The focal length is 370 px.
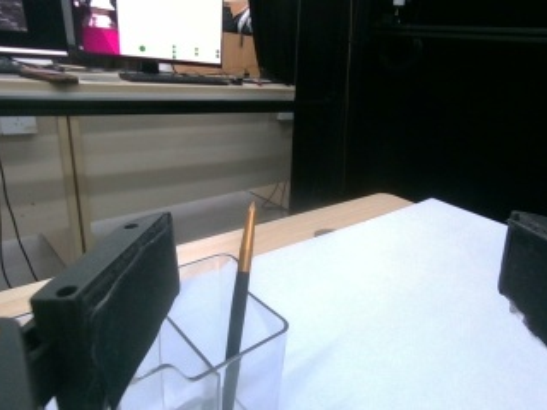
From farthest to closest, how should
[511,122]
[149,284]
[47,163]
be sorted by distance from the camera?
[47,163] > [511,122] > [149,284]

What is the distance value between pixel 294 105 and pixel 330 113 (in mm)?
202

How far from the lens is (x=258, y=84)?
1976mm

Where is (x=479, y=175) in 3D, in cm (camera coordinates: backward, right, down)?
(-122.9, 71.5, -10.4)

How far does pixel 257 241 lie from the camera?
0.498 m

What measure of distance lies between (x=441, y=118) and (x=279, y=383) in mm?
1342

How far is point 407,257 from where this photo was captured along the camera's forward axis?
0.448m

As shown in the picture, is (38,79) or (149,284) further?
(38,79)

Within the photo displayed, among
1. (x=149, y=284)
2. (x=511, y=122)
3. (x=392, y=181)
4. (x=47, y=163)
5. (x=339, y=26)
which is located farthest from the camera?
(x=392, y=181)

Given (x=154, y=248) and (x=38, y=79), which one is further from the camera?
(x=38, y=79)

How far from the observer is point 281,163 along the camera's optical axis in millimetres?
2044

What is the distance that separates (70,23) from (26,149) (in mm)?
589

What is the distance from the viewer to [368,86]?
4.946 ft

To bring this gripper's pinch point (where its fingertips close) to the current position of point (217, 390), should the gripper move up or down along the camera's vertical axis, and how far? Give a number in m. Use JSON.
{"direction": "down", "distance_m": 0.075}

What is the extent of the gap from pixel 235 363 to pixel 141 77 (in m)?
1.553

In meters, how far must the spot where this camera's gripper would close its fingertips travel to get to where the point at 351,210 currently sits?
0.525

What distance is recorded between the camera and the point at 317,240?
0.473 m

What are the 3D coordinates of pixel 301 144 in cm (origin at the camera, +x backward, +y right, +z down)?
(-148.0, 11.6, -24.3)

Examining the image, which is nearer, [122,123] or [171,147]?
[122,123]

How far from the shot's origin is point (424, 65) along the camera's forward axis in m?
1.353

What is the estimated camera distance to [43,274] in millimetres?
1479

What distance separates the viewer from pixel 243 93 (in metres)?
1.667

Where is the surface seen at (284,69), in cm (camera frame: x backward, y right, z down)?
(-209.9, 6.7, -77.0)

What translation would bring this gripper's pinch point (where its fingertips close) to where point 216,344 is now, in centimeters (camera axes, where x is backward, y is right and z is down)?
(-12.0, -5.4, 7.9)

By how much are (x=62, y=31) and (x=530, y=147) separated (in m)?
1.708

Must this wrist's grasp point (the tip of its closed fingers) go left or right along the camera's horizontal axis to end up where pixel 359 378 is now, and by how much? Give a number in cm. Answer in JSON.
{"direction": "right", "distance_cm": 4.5}

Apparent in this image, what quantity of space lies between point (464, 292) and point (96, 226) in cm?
138.2
